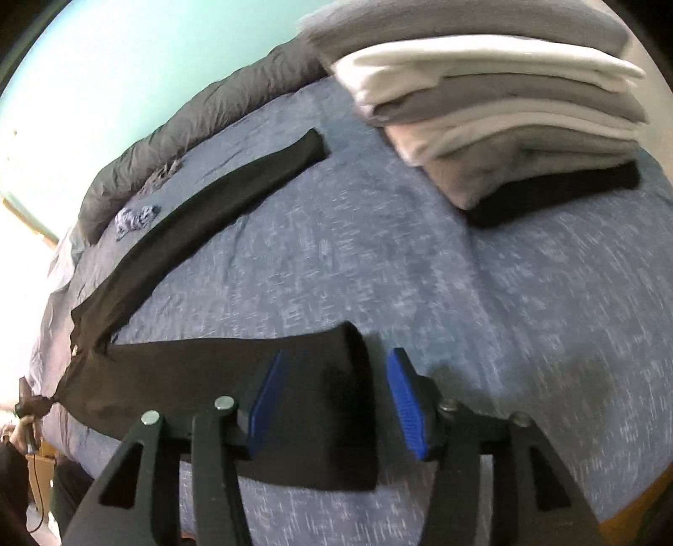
Who is nearer to the camera, the trousers at pixel (219, 357) or the spot at pixel (196, 134)?
(A) the spot at pixel (196, 134)
(B) the trousers at pixel (219, 357)
-> (B) the trousers at pixel (219, 357)
Which one is closer to the lens, the dark rolled duvet at pixel (202, 122) or the crumpled grey garment at pixel (136, 218), in this image?
(A) the dark rolled duvet
(B) the crumpled grey garment
-> (B) the crumpled grey garment
how far apart the spot at pixel (469, 172) and the trousers at pixel (219, 357)
(A) 26.9 cm
(B) 15.2 cm
(C) 8.6 cm
(D) 47.4 cm
-> (A) 26.9 cm
which is deeper the spot at pixel (147, 196) or the spot at pixel (514, 261)
(A) the spot at pixel (147, 196)
(B) the spot at pixel (514, 261)
-> (A) the spot at pixel (147, 196)
If I drew a straight line from the spot at pixel (196, 134) to the dark rolled duvet at pixel (202, 122), how long would it be?
(A) 5.2 cm
(B) 26.5 cm
(C) 8.9 cm
(D) 15.4 cm
-> (A) 5.2 cm
In this photo, does the spot at pixel (553, 305) lie less than 20 cm from the point the shot was taken from?
(A) No
(B) Yes
-> (B) Yes
Can you tell me whether the spot at pixel (451, 166) or the spot at pixel (356, 242) is closer to the camera?
(A) the spot at pixel (451, 166)
(B) the spot at pixel (356, 242)
-> (A) the spot at pixel (451, 166)
How far does the spot at pixel (469, 172) lie from the point of view of this shot?
(A) 22.8 cm
(B) 14.8 cm
-> (B) 14.8 cm
